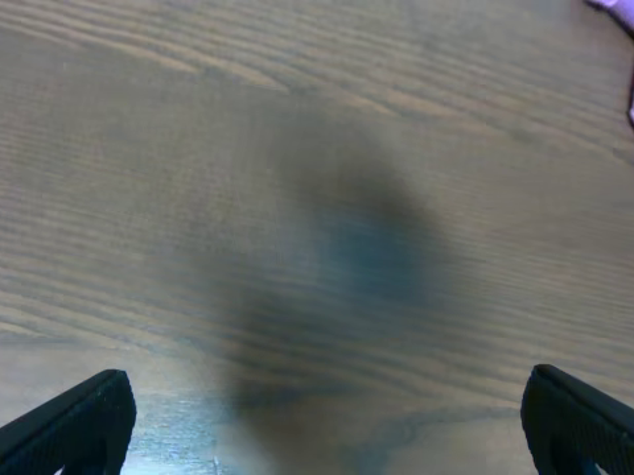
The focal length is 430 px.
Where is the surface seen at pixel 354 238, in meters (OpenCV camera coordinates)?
(0.022, 0.000, 0.256)

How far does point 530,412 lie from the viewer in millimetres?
87

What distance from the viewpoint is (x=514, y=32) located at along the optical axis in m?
0.34

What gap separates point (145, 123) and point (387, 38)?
184 millimetres

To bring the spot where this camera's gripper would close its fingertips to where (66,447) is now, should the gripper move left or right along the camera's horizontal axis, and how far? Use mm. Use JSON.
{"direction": "left", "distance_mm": 45}

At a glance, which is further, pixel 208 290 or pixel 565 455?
pixel 208 290

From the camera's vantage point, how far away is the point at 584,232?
11.05 inches

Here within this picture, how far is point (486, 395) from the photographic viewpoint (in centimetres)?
23.3

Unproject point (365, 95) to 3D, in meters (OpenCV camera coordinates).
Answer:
(0.033, -0.098, 0.296)

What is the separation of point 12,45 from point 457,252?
1.013 ft

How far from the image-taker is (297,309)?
9.29 inches

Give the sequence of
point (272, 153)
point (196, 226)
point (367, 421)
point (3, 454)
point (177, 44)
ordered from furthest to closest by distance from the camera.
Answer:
1. point (177, 44)
2. point (272, 153)
3. point (196, 226)
4. point (367, 421)
5. point (3, 454)

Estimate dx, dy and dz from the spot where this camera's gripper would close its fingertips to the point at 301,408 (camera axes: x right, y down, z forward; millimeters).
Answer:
(-7, 53, 123)

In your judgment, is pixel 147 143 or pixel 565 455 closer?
pixel 565 455

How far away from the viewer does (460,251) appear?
26.3cm

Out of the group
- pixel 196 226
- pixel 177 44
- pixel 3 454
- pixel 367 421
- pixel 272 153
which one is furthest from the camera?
pixel 177 44

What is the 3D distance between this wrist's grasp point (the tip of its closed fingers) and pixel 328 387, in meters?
0.14

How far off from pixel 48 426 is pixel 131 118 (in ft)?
0.75

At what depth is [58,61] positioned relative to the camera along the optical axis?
0.890 feet

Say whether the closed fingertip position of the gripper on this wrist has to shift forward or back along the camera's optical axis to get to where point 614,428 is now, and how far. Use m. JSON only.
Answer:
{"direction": "back", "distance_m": 0.031}

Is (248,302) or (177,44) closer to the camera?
(248,302)

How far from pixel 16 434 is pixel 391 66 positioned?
11.97 inches

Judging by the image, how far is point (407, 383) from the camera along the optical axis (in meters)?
0.23

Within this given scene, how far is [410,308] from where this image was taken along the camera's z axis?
0.24 m

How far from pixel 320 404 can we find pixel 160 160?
16.7cm

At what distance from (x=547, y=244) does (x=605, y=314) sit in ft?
0.18

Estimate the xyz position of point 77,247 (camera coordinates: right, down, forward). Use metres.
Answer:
(-0.129, 0.005, 0.231)
